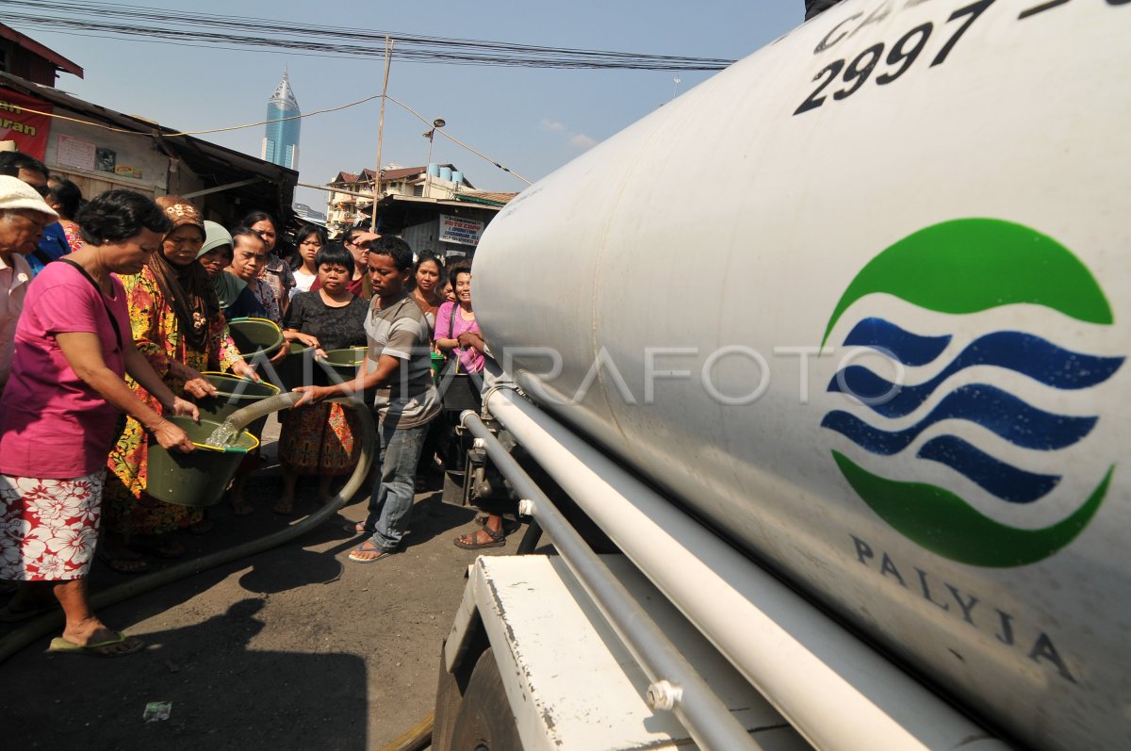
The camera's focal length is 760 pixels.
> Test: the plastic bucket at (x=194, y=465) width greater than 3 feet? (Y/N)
N
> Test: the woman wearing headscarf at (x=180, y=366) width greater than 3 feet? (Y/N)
N
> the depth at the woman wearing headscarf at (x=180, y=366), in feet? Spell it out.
Nine feet
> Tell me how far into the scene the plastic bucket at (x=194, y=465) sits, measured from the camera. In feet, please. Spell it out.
Eight feet
